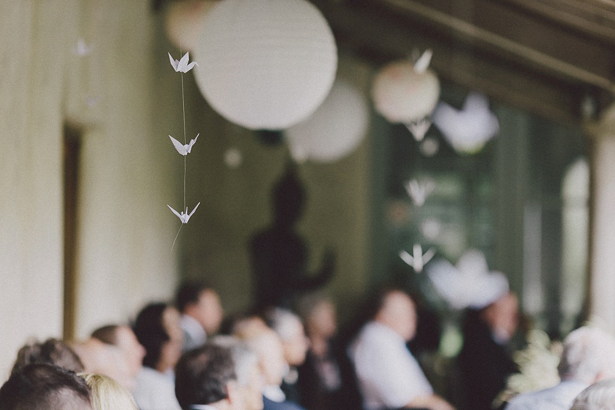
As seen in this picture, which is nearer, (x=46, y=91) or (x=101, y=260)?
(x=46, y=91)

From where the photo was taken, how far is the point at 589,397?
3288mm

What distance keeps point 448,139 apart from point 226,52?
30.2 feet

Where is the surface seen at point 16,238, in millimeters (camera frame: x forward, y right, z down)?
(4758, -1041, 121)

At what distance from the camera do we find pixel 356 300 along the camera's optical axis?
13.2 metres

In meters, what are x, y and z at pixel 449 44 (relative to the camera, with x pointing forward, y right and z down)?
(10.32, 1.10, -1.25)

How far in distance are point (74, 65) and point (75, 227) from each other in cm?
104

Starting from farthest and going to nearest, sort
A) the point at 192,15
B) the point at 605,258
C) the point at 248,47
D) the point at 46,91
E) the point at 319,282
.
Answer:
the point at 319,282
the point at 605,258
the point at 192,15
the point at 46,91
the point at 248,47

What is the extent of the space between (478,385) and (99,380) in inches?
198

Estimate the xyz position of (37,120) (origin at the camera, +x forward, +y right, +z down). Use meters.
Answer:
(5.22, -1.06, -0.33)

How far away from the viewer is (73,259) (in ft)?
22.6

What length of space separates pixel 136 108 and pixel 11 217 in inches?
173

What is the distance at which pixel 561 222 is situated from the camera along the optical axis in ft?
44.0

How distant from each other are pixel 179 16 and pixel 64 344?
3.20 m

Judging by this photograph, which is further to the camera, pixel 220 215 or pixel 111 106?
pixel 220 215

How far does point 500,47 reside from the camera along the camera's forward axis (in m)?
9.18

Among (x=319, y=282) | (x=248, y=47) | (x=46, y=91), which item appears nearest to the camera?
(x=248, y=47)

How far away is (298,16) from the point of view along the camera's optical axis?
171 inches

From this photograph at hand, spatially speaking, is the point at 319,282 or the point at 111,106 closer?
the point at 111,106

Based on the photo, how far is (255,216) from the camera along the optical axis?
43.4ft

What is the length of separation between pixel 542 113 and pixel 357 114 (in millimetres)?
3593

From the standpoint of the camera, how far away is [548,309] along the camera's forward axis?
13.3 meters

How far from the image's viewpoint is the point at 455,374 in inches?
454
